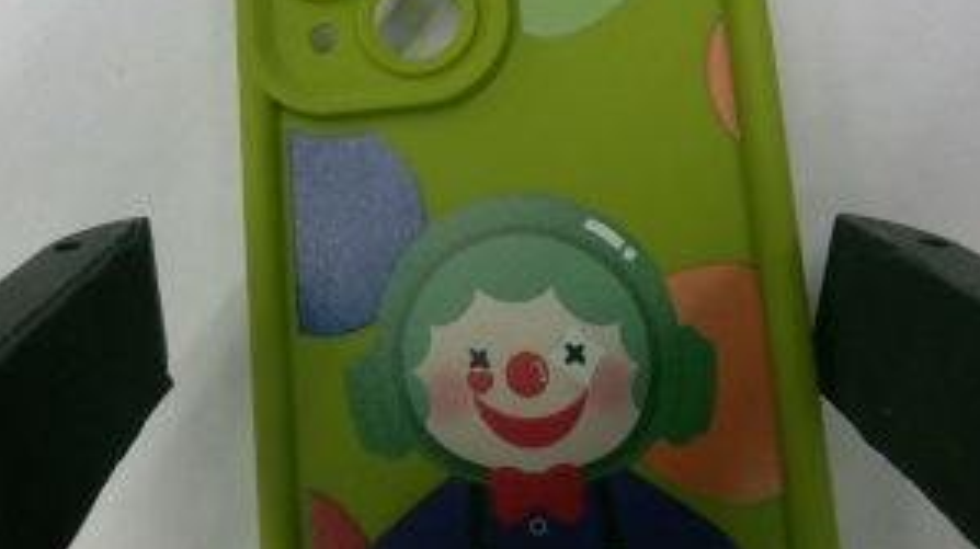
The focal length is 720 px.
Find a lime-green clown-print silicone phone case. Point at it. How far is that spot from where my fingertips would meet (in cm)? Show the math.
Where the fingertips would meet: pixel (491, 242), depth ≈ 11.4 cm
Lime-green clown-print silicone phone case: pixel (540, 425), depth ≈ 9.8 cm
Forward = object depth - fingertip depth = 9.8 - 11.4 = -1.6 cm
Right of the fingertips ≈ 0.6 cm
Down from the fingertips ≈ 2.4 cm
Distance = sqrt(forward^2 + right^2 + down^2) = sqrt((-1.6)^2 + 0.6^2 + 2.4^2) = 2.9 cm
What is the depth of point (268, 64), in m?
0.108
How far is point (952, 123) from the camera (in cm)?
10.8
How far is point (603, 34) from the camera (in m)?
0.103
